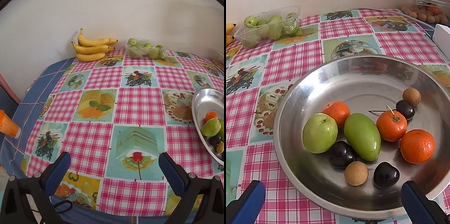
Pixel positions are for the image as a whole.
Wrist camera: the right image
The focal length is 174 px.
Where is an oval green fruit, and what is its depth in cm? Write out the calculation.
Location: (362, 136)
Edge pixels: (348, 116), (378, 154)
Size in the image = √((378 - 348)² + (154 - 116)²) = 48 px
Real size ≈ 5.3 cm
Depth = focal length · real size / size in the image = 174 · 5.3 / 48 = 19.2 cm
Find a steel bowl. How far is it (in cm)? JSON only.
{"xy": [361, 72], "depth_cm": 25.8}
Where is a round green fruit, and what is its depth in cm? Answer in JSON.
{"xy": [320, 133], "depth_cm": 17.1}
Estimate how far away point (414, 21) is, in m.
0.362
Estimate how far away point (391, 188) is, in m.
0.173
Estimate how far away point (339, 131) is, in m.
0.215
